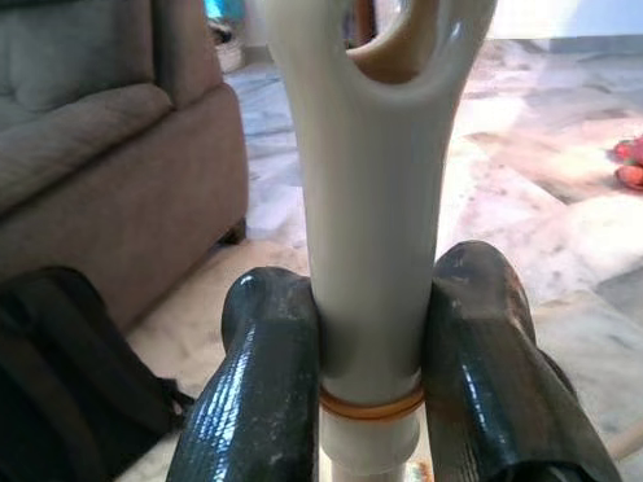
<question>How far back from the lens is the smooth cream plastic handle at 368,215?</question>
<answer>7.4 cm</answer>
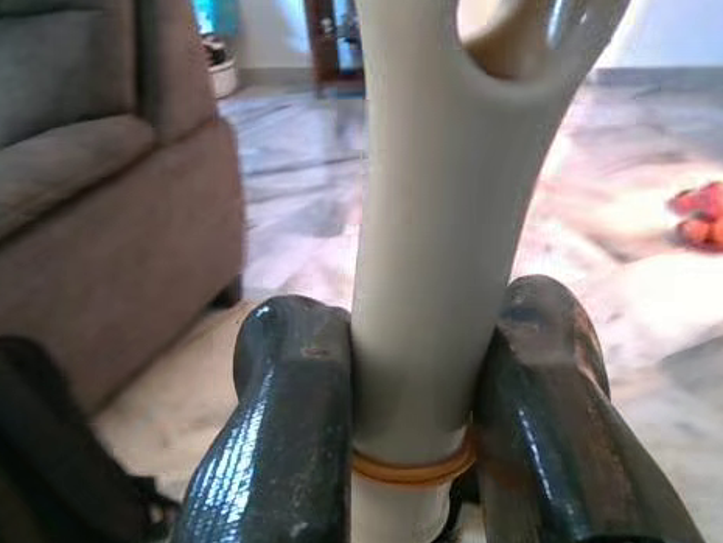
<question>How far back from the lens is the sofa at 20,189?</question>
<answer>93.3 cm</answer>
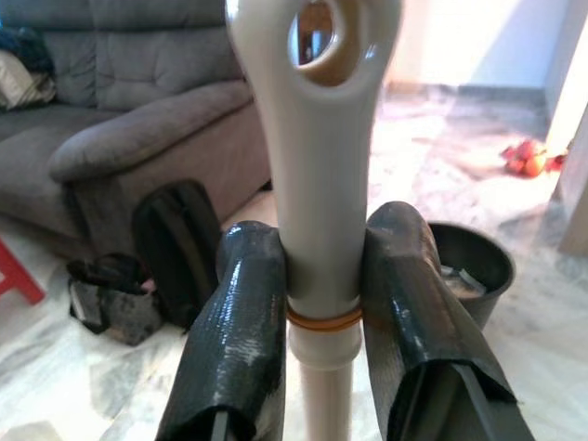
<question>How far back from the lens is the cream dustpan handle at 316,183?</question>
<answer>7.5 cm</answer>
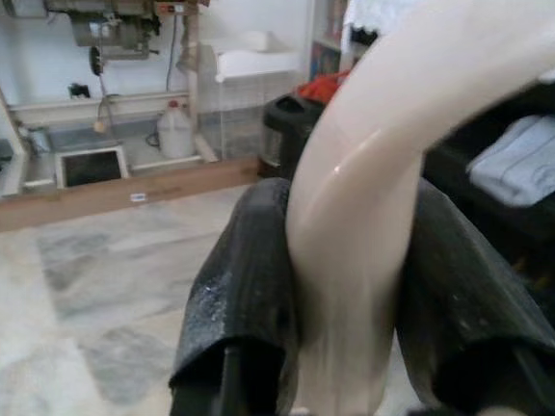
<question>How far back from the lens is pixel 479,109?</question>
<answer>7.2 cm</answer>
